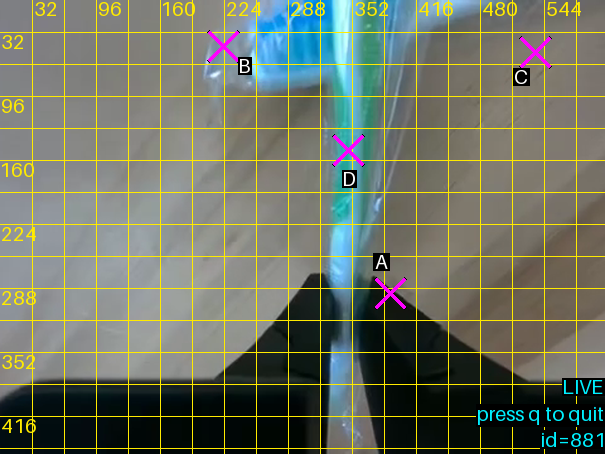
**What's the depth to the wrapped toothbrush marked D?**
Close to 9.2 cm.

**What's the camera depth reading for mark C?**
8.5 cm.

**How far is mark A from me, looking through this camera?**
Depth: 9.3 cm.

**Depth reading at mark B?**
The depth is 8.1 cm.

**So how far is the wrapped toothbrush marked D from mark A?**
roughly 3.4 cm

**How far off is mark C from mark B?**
Approximately 6.5 cm.

